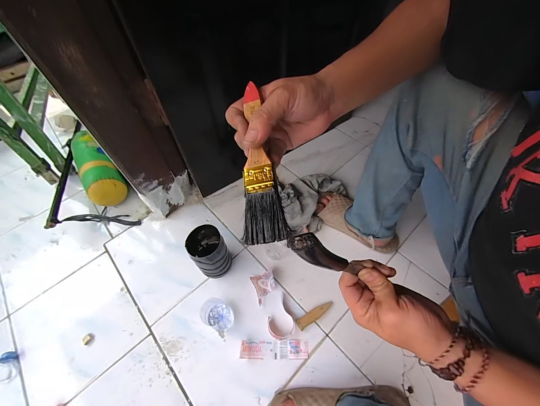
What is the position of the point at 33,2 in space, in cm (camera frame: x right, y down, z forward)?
(-33.0, -28.0, 32.5)

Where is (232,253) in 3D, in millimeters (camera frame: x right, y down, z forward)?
(-106, 142, 664)

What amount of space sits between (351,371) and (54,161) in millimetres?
1149

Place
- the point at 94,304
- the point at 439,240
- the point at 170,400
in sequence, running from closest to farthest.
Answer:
1. the point at 439,240
2. the point at 170,400
3. the point at 94,304

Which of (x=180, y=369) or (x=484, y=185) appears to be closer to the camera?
(x=484, y=185)

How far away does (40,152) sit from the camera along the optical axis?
2.704 ft

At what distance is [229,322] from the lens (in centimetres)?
56.1

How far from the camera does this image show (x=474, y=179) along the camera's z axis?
33.9cm

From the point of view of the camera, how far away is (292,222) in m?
0.665

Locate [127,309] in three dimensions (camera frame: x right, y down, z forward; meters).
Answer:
(-0.382, 0.286, 0.625)

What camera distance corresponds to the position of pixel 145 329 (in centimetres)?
58.7

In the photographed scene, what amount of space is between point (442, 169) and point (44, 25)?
0.641 metres

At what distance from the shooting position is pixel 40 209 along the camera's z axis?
0.828 meters

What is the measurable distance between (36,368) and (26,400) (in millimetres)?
62

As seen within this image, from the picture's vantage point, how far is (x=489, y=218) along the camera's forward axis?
317 mm

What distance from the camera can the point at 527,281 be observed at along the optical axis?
0.624 feet

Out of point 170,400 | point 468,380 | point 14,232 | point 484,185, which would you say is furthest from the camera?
point 14,232

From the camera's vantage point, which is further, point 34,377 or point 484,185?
point 34,377

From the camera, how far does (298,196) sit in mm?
685

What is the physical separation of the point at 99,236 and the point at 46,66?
549 mm

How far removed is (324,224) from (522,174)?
1.671 feet

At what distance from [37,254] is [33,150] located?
1.188ft

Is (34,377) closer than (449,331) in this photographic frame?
No
